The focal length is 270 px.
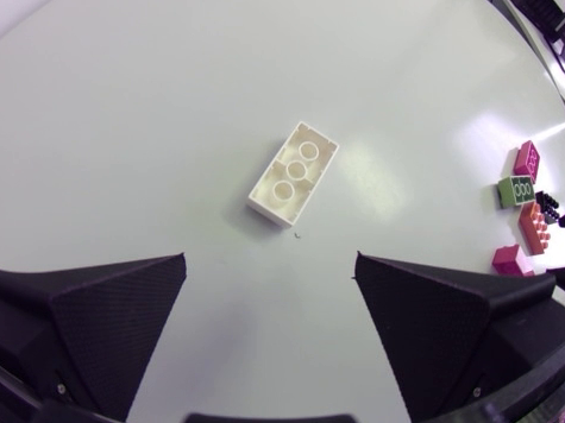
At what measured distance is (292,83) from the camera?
0.202m

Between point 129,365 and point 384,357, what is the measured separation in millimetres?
178

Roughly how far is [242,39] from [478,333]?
9.93 inches

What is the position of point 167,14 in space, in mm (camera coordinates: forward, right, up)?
(196, -112, 192)

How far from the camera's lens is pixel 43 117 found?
0.156 metres

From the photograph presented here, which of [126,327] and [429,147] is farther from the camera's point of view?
[429,147]

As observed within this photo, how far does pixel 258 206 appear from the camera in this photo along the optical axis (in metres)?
0.158

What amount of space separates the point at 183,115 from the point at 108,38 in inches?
5.26

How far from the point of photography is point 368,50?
0.747ft

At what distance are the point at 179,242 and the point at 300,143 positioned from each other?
101 mm

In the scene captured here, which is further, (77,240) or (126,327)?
(77,240)

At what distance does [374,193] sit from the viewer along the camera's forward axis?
196mm

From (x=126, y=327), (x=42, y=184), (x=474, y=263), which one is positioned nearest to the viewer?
(x=126, y=327)

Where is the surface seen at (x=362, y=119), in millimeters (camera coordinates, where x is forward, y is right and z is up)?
(207, 67, 75)

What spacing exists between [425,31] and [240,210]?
1.087 ft

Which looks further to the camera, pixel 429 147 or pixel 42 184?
pixel 429 147

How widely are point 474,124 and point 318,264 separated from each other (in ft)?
0.800

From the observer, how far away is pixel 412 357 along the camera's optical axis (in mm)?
69

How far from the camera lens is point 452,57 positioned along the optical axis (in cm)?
26.1

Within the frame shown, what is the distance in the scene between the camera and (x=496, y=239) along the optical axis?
0.217 m

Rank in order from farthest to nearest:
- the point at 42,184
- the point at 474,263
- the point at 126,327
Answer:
1. the point at 474,263
2. the point at 42,184
3. the point at 126,327

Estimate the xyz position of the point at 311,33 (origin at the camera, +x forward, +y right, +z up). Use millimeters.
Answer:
(218, 30, 169)

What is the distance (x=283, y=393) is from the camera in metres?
0.157
